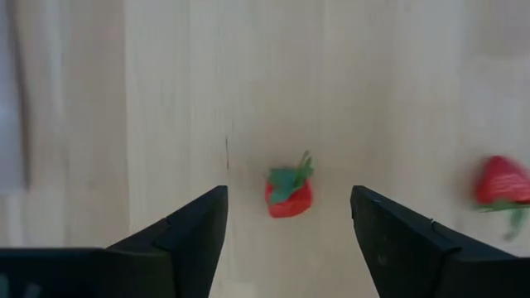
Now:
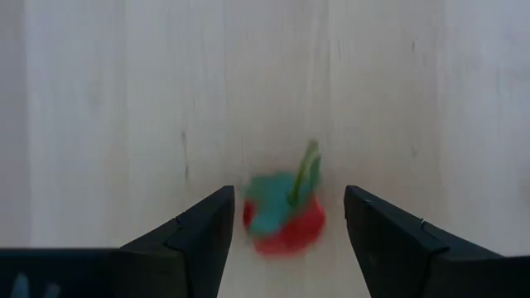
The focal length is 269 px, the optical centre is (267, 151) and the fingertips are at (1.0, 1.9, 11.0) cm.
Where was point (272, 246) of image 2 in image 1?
[281, 212]
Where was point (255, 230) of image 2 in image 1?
[272, 202]
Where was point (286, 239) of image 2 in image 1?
[290, 208]
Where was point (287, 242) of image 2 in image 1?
[291, 210]
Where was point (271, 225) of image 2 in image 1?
[281, 199]
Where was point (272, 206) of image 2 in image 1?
[282, 187]
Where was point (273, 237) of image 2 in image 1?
[282, 206]
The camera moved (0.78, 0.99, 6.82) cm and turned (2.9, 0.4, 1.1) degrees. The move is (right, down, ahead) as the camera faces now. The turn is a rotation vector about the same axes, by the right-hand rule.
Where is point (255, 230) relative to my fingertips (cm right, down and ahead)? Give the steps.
Match in image 1: (272, 202)
Lens distortion: small
Without the rotation = (272, 202) rotated by (-2.9, -0.4, -1.1) degrees = (271, 216)
Disparity in x = 271 − 255 = 16 px
Pixels from centre = 271 − 267 = 4 px
Depth = (focal length × move right − pixels from centre × move ahead) ÷ disparity = (269 × 0.78 − 4 × 6.82) ÷ 16 = (209.82 − 27.28) ÷ 16 = 182.54 ÷ 16 = 11.4 cm
Right of the camera = (x − centre x) × depth ÷ focal length = (255 − 267) × 11.4 ÷ 269 = -0.5 cm
Down from the camera = (y − centre y) × depth ÷ focal length = (230 − 151) × 11.4 ÷ 269 = 3.3 cm
From the fingertips = (right, down, depth) − fingertips = (-0.5, 3.3, 11.4) − (1.0, 1.9, 11.0) = (-1.5, 1.4, 0.4) cm
Between the fingers? maybe
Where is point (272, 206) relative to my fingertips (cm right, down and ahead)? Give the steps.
Match in image 1: (282, 187)
Lens distortion: small
Without the rotation = (282, 187) rotated by (-2.9, -0.4, -1.1) degrees = (281, 201)
Disparity in x = 281 − 272 = 9 px, too small to triangulate
Depth ≈ 11.1 cm
Right of the camera = (x − centre x) × depth ÷ focal length = (272 − 267) × 11.1 ÷ 269 = 0.2 cm
Down from the camera = (y − centre y) × depth ÷ focal length = (206 − 151) × 11.1 ÷ 269 = 2.3 cm
From the fingertips = (right, down, depth) − fingertips = (0.2, 2.3, 11.1) − (1.0, 1.9, 11.0) = (-0.8, 0.4, 0.1) cm
Between the fingers? yes
